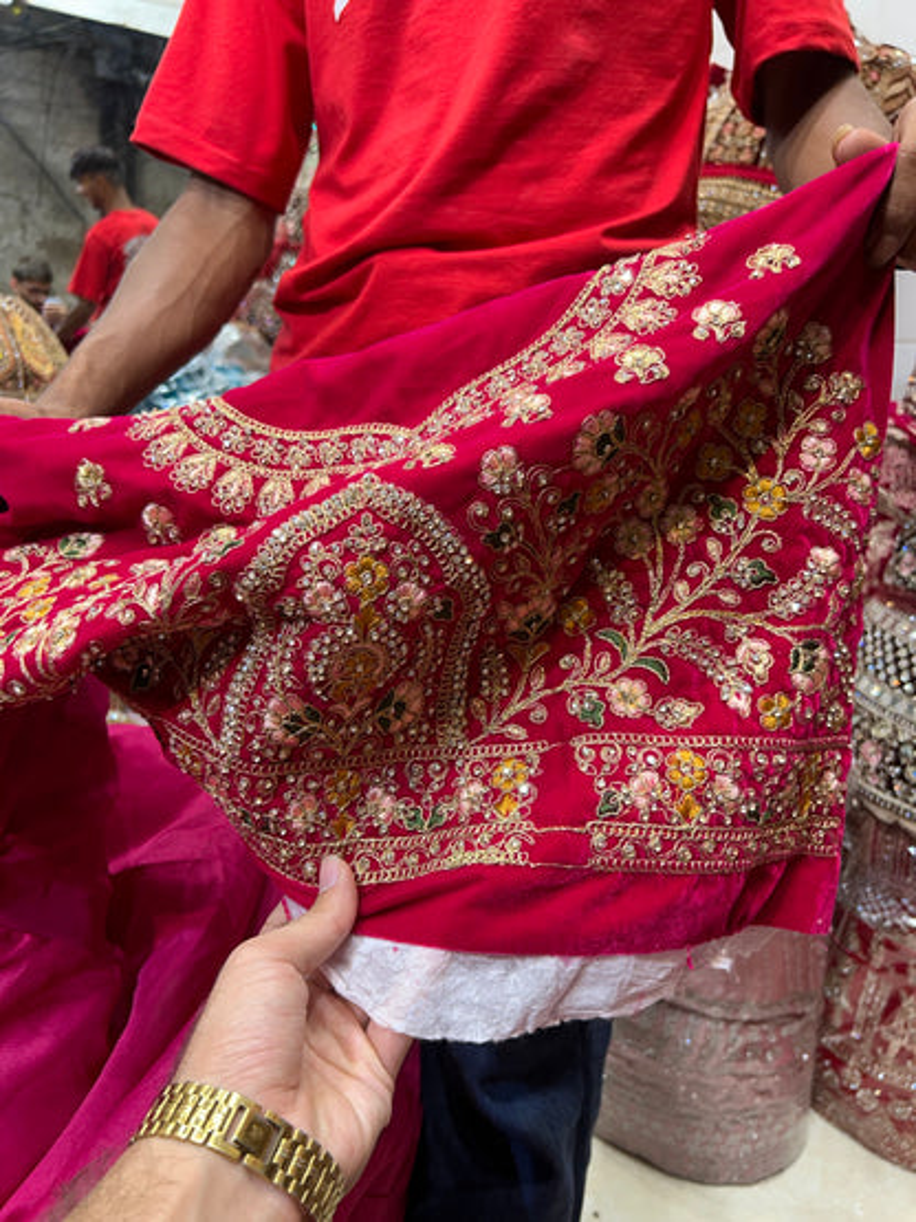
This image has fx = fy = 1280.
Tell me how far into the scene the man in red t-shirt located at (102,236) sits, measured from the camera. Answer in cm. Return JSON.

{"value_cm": 425.4}

